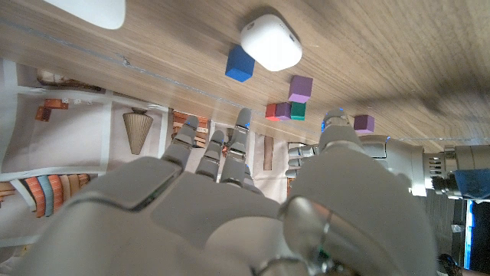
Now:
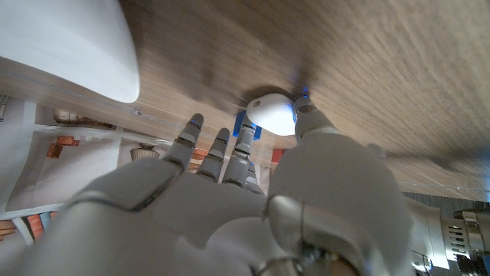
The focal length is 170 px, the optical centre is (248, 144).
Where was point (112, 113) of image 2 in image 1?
[100, 67]
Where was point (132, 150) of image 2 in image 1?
[124, 114]
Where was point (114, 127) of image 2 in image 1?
[103, 90]
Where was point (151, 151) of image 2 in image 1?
[144, 116]
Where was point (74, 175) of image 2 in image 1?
[67, 138]
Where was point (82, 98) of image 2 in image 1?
[65, 46]
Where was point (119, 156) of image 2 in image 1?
[112, 120]
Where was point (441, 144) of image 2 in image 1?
[427, 74]
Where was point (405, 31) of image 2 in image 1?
out of view
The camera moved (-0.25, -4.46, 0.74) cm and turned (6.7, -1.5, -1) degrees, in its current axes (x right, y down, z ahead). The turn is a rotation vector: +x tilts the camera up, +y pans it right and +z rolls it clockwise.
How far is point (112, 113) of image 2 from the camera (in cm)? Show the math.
Match in image 1: (100, 67)
Lens distortion: small, but non-square pixels can throw off triangulation
Depth by eye ≈ 34.8 cm
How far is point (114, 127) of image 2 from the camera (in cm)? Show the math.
Match in image 1: (103, 90)
Lens distortion: small, but non-square pixels can throw off triangulation
Depth by eye ≈ 50.1 cm
